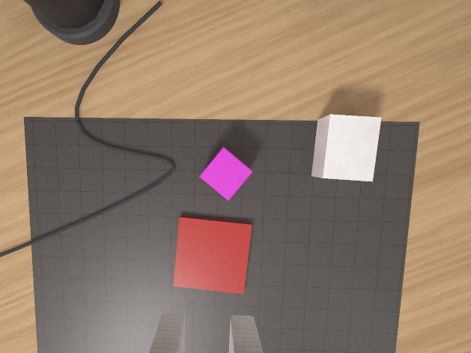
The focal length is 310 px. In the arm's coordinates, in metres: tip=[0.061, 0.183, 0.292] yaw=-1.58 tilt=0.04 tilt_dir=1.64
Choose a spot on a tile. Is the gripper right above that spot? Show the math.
Tile: at (212, 255)
Where the gripper would land: (218, 217)
Error right in the image ≈ -0.006 m
Error up in the image ≈ -0.043 m
Image right, in the arm's axes = (cos(yaw), sin(yaw)) = (cos(-1.58), sin(-1.58)) = (-0.009, -1.000)
Image up, in the arm's axes = (-sin(yaw), cos(yaw)) = (1.000, -0.009)
Move = error right × image right + error up × image up = -0.006 × (-0.009, -1.000) + (-0.043) × (1.000, -0.009) = (-0.043, 0.006) m
Target = tip + move = (0.061, 0.183) + (-0.043, 0.006) = (0.018, 0.189) m
Length of the move = √((-0.043)² + 0.006²) = 0.043 m
Lined up (within 0.02 m)? 0.043 ≥ 0.02, so no
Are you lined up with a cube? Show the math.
Cube: at (225, 173)
Where the gripper would land: (218, 217)
Error right in the image ≈ 0.007 m
Error up in the image ≈ 0.052 m
Image right, in the arm's axes = (cos(yaw), sin(yaw)) = (cos(-1.58), sin(-1.58)) = (-0.009, -1.000)
Image up, in the arm's axes = (-sin(yaw), cos(yaw)) = (1.000, -0.009)
Move = error right × image right + error up × image up = 0.007 × (-0.009, -1.000) + 0.052 × (1.000, -0.009) = (0.052, -0.007) m
Target = tip + move = (0.061, 0.183) + (0.052, -0.007) = (0.113, 0.176) m
Length of the move = √(0.052² + (-0.007)²) = 0.052 m
Lined up (within 0.02 m)? 0.052 ≥ 0.02, so no
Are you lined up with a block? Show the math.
Block: at (346, 147)
Where the gripper would land: (218, 217)
Error right in the image ≈ 0.121 m
Error up in the image ≈ 0.081 m
Image right, in the arm's axes = (cos(yaw), sin(yaw)) = (cos(-1.58), sin(-1.58)) = (-0.009, -1.000)
Image up, in the arm's axes = (-sin(yaw), cos(yaw)) = (1.000, -0.009)
Move = error right × image right + error up × image up = 0.121 × (-0.009, -1.000) + 0.081 × (1.000, -0.009) = (0.080, -0.122) m
Target = tip + move = (0.061, 0.183) + (0.080, -0.122) = (0.141, 0.061) m
Length of the move = √(0.080² + (-0.122)²) = 0.146 m
Lined up (within 0.02 m)? 0.146 ≥ 0.02, so no
